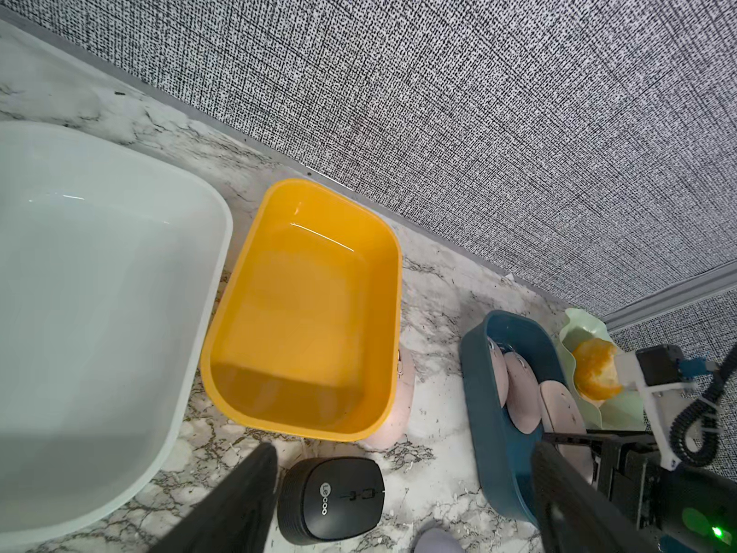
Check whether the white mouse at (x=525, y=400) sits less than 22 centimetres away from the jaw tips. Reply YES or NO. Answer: NO
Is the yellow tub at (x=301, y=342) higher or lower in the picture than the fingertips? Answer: higher
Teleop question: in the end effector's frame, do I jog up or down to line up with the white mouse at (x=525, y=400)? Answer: down
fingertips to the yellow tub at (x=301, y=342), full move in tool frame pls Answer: left by 10.0 centimetres, down by 11.0 centimetres, forward by 19.8 centimetres
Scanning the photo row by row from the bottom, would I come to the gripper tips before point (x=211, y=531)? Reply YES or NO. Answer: NO
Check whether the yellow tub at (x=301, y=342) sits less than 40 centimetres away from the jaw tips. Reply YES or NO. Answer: YES
